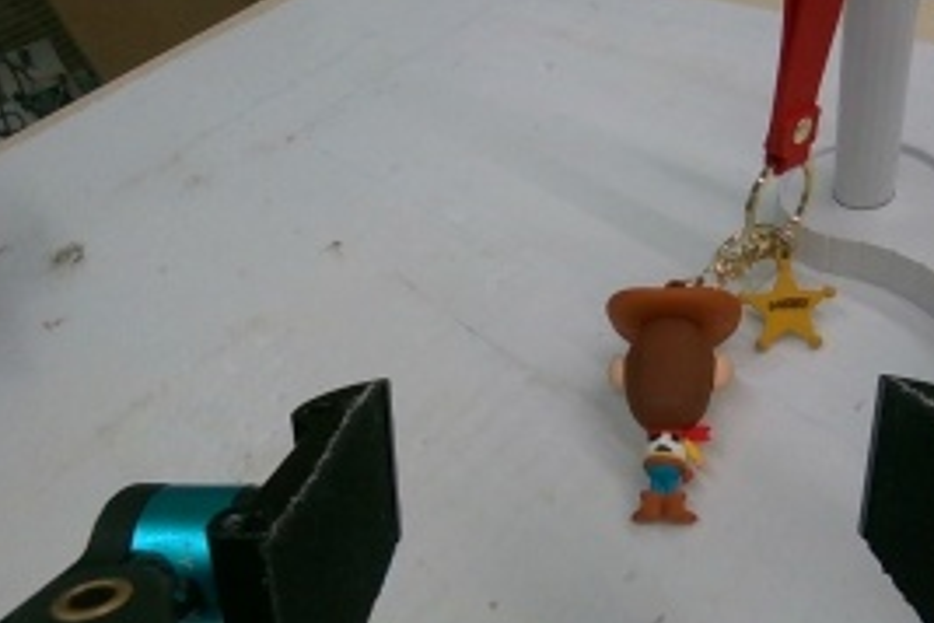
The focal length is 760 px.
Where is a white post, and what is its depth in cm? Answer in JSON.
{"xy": [879, 19], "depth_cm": 21.2}
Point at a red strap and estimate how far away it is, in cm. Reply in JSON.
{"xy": [806, 57], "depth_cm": 20.2}
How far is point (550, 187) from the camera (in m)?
0.326
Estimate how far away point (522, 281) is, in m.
0.289
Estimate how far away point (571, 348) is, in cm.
26.1
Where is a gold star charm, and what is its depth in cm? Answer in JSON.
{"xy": [785, 306], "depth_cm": 24.1}
